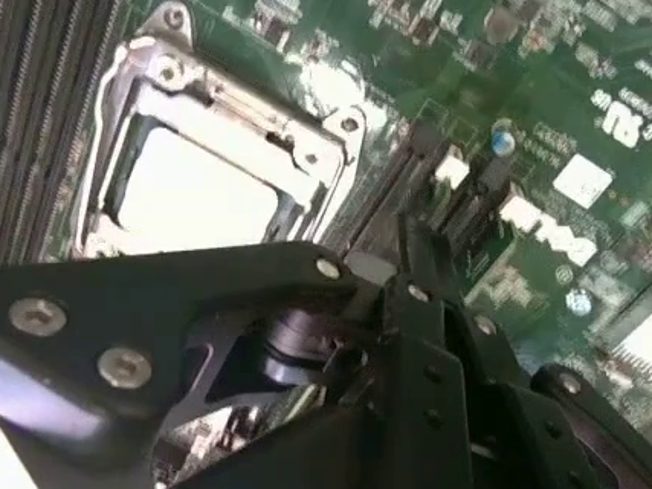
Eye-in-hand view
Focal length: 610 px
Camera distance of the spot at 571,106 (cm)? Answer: Its depth is about 16.5 centimeters.
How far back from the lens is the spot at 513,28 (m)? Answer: I'd estimate 0.158 meters.
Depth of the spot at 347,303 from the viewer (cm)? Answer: The camera is 12.2 centimeters from the spot at 347,303.
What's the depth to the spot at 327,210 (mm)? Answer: 191 millimeters.
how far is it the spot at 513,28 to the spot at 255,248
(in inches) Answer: 3.8 inches
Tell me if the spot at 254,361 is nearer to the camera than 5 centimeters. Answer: No.
